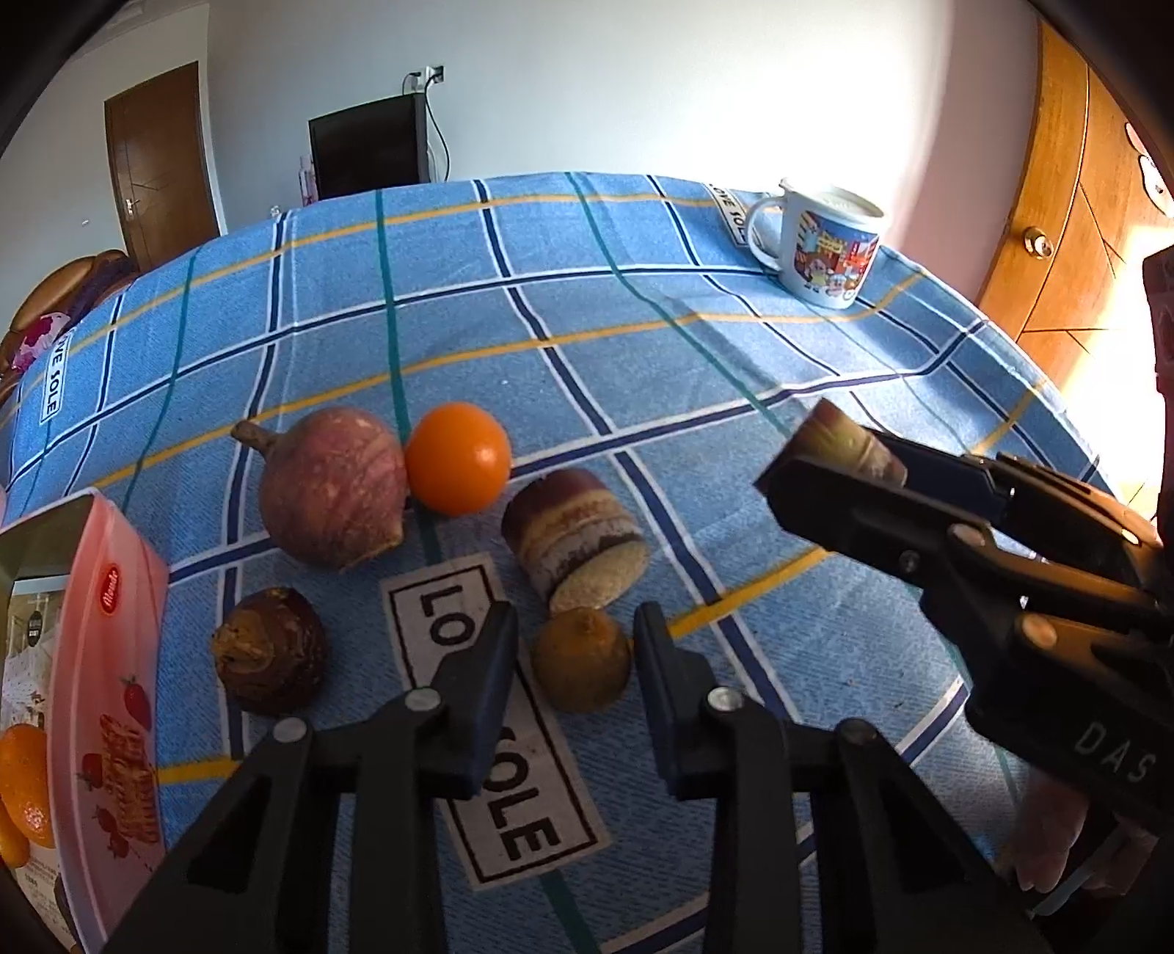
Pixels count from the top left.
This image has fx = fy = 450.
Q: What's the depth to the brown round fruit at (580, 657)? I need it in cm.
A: 10.1 cm.
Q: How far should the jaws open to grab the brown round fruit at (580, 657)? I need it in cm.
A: It measures about 2.4 cm.
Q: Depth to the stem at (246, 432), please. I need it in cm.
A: Close to 11.2 cm.
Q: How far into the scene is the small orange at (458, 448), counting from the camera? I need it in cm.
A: Maybe 13.4 cm.
